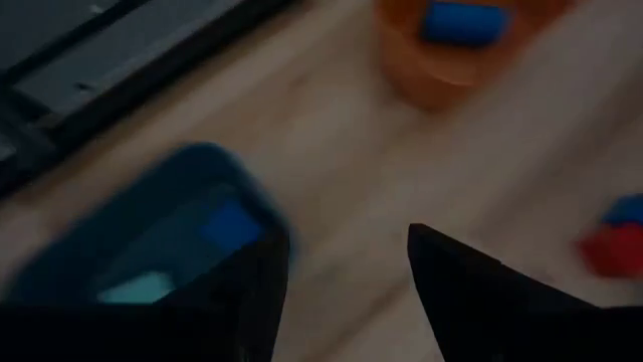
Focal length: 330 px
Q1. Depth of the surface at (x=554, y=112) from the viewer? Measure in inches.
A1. 10.9 inches

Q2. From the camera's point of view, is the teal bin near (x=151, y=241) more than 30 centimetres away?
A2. no

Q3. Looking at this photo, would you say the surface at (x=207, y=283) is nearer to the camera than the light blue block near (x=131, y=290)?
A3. yes

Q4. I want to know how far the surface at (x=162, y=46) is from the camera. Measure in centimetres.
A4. 26.2 centimetres

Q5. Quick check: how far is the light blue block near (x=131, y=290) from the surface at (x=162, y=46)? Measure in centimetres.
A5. 19.0 centimetres

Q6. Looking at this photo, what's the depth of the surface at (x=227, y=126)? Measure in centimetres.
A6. 26.9 centimetres

